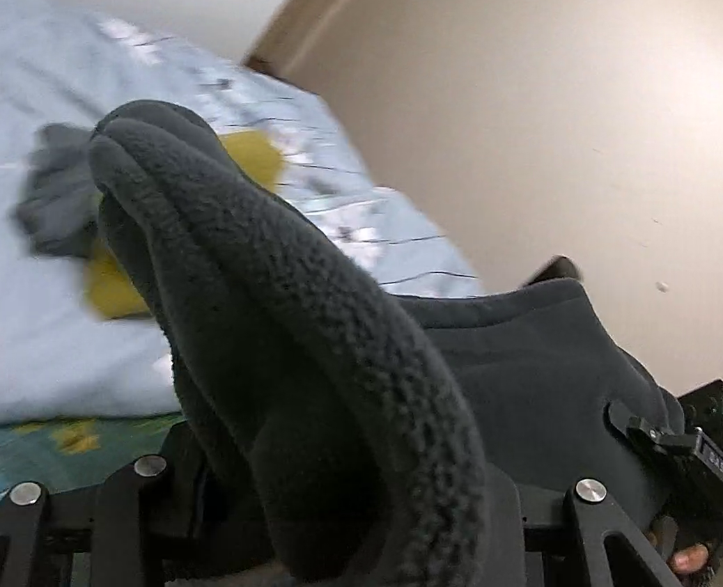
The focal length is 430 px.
How far from the camera would you say the surface at (x=510, y=91) is? Give it in metres. Number only.
Answer: 1.64
which one closer to camera, the surface at (x=380, y=7) or the surface at (x=1, y=309)?
Answer: surface at (x=1, y=309)
What is the range offset of the surface at (x=104, y=267) behind the surface at (x=57, y=439)? Give it in metres. Number only.
Answer: 0.07
Q: distance between the surface at (x=384, y=149) and the surface at (x=1, y=309)? Give it in metres. Number only.
Answer: 1.94
What's the straight distance from the surface at (x=510, y=91) over to the surface at (x=380, y=7)? Give it in metres. Number only.
Answer: 1.02
At what distance from the camera does the surface at (x=384, y=149) appear? Give it in metres. Number only.
Answer: 2.04
Give the depth of the surface at (x=515, y=212) relative to the camera. Give it in metres. Number only.
Answer: 1.64
How far from the surface at (x=57, y=439) is the surface at (x=515, y=212)? Give it in metres. Number only.
Answer: 1.67
